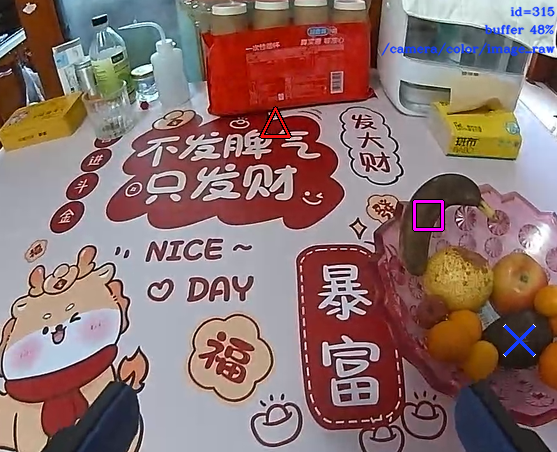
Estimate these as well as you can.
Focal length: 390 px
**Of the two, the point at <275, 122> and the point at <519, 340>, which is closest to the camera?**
point at <519, 340>

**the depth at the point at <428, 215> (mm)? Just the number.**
362

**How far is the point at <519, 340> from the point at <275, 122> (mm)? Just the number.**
496

